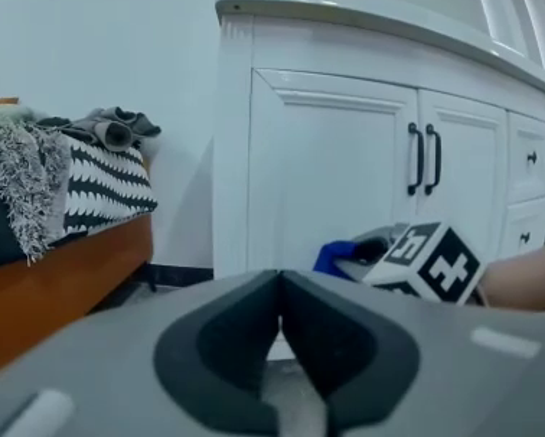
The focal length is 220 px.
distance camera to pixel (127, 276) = 24.8 in
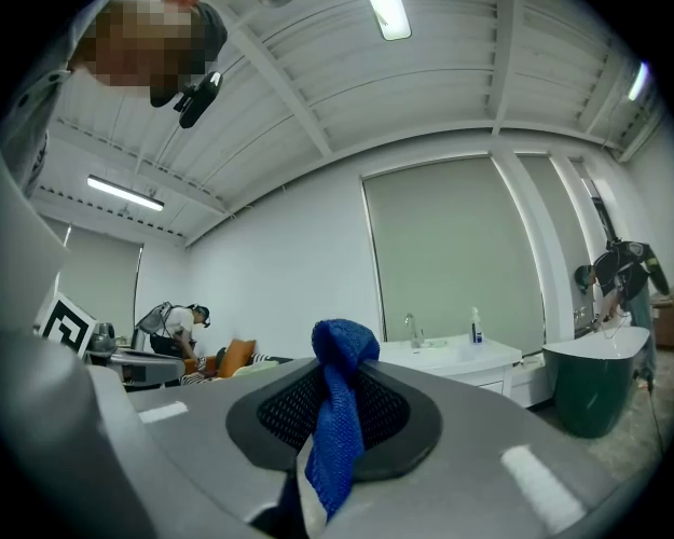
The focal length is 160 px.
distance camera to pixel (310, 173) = 75.5 in
